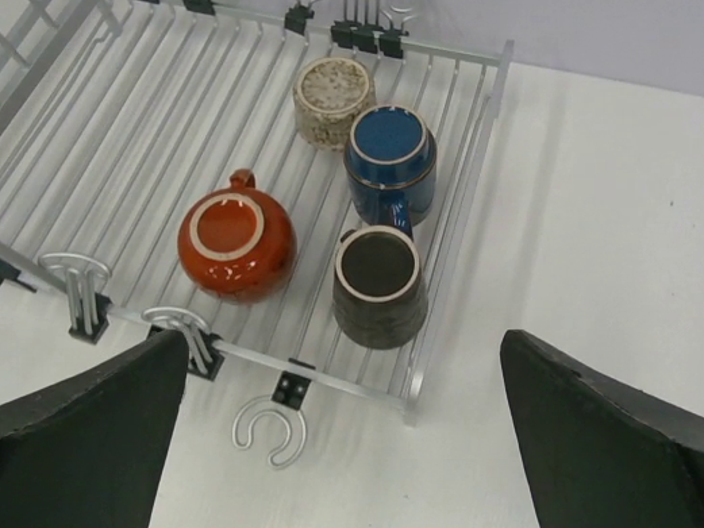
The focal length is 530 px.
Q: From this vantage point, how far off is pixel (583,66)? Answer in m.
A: Around 0.503 m.
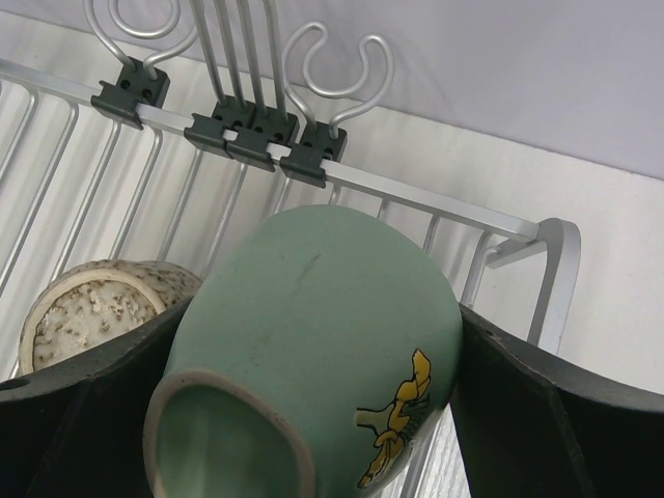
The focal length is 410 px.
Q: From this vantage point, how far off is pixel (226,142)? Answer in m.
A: Around 0.174 m.
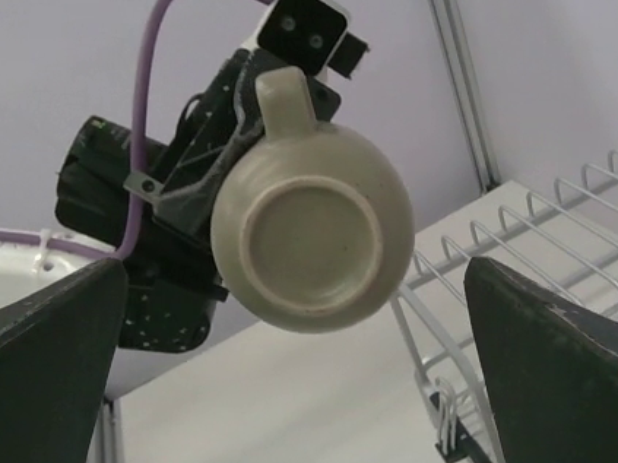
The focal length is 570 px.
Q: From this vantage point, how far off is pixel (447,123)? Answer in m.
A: Around 0.916 m.
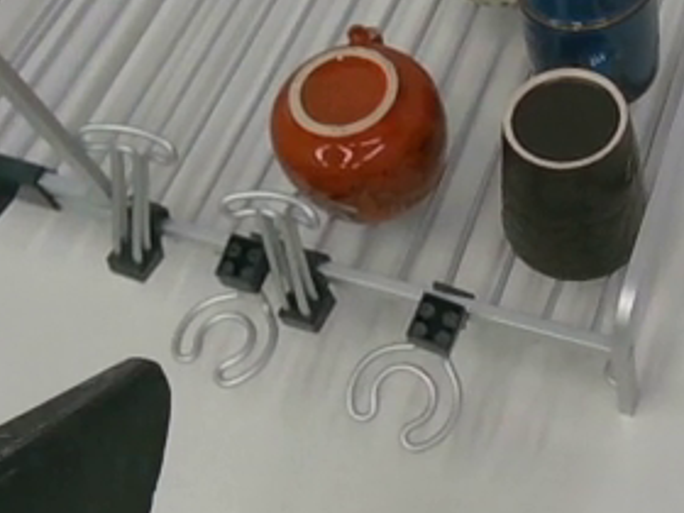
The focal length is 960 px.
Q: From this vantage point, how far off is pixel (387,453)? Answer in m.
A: Around 0.457 m.
